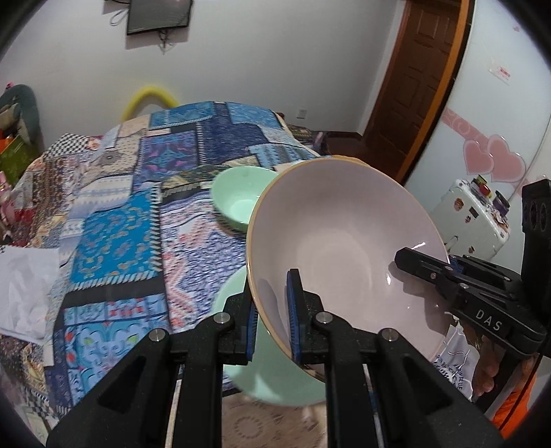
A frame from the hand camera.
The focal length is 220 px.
Operator: How far from the camera would you say the patchwork cloth at column 135, row 220 is?
Options: 32 cm | 56 cm | 99 cm | 173 cm
Robot: 32 cm
Operator: Where along the depth axis is the green bowl at column 239, row 196, counting from the camera?
Options: 38 cm | 24 cm
Robot: 38 cm
Operator: Give me the range from the camera to the spot at column 413, row 258.
Options: 14 cm | 1 cm | 3 cm | 7 cm
Robot: 14 cm
Operator: Identify the one closer to the camera: the pink bowl at column 344, row 248 or the spot at column 182, row 239.
Options: the spot at column 182, row 239 | the pink bowl at column 344, row 248
Robot: the pink bowl at column 344, row 248
Operator: How far is the spot at column 284, row 159 from where the picture was taken?
Options: 117 cm | 56 cm
Robot: 56 cm
Operator: Please tell me the depth of the spot at column 425, row 101 as seen from the camera.
Options: 235 cm | 132 cm
Robot: 132 cm
Operator: Where along the depth axis is the spot at column 387, row 69, counting from the camera?
Options: 20 cm | 78 cm | 40 cm | 153 cm
Robot: 153 cm
